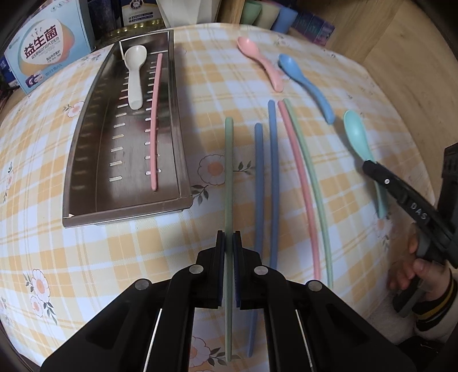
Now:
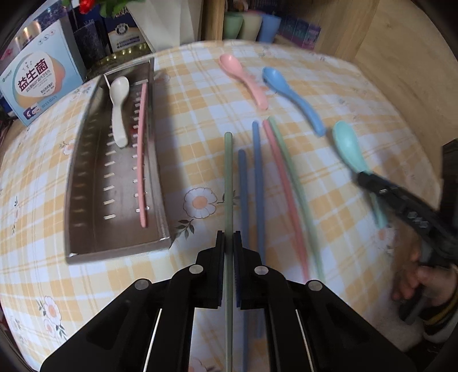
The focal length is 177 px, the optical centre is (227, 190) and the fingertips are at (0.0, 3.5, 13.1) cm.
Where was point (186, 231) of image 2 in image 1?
[200, 197]
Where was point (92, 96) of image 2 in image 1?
[105, 60]
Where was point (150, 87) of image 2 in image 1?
[171, 55]
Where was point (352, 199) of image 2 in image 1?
[357, 185]
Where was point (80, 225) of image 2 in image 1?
[80, 188]
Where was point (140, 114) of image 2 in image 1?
[156, 81]
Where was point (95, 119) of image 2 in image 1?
[104, 84]
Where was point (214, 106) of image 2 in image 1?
[231, 82]
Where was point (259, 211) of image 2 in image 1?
[274, 182]
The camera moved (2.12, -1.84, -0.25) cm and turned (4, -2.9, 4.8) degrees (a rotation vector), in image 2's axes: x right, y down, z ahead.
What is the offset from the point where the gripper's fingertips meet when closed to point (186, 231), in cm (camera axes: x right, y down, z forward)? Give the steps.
Match in image 1: (200, 197)
Lens distortion: small
Without the rotation = (200, 197) rotated by (-4, 2.9, -4.8) degrees = (210, 211)
Parallax in x = 210 − 186 = 24 px
Pixels from centre = 210 − 227 = -17 px
Depth = (focal length × move right − pixels from centre × move ahead) / parallax = (177 × 2.12 − (-17) × (-0.25)) / 24 = (375.24 − 4.25) / 24 = 370.99 / 24 = 15.5 cm
Right of the camera ≈ -3.8 cm
Down from the camera ≈ 3.7 cm
Offset = (right, down, depth) − fingertips = (-3.8, 3.7, 15.5) − (0.0, 3.5, 13.1) = (-3.8, 0.2, 2.4) cm
Between the fingers? no
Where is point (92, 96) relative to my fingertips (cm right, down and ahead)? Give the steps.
Match in image 1: (105, 60)
Lens distortion: large, but it mostly cancels out here
Without the rotation = (105, 60) rotated by (-4, 2.9, -4.8) degrees = (114, 91)
Parallax in x = 114 − 92 = 22 px
Pixels from centre = 114 − 227 = -113 px
Depth = (focal length × move right − pixels from centre × move ahead) / parallax = (177 × 2.12 − (-113) × (-0.25)) / 22 = (375.24 − 28.25) / 22 = 346.99 / 22 = 15.8 cm
Right of the camera ≈ -18.2 cm
Down from the camera ≈ -12.6 cm
Offset = (right, down, depth) − fingertips = (-18.2, -12.6, 15.8) − (0.0, 3.5, 13.1) = (-18.2, -16.1, 2.7) cm
Between the fingers? no
